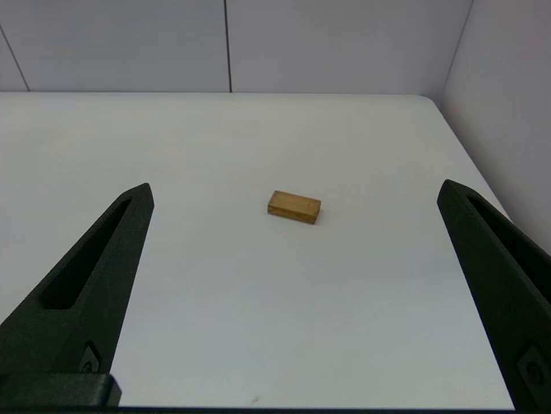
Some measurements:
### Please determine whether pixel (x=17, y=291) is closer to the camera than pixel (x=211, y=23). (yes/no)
Yes.

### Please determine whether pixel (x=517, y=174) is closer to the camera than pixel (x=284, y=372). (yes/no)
No.

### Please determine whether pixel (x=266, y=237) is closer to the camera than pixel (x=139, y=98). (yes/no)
Yes.

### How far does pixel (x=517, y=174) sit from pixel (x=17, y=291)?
59.4 cm.

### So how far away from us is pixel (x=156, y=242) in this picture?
40.1 cm.

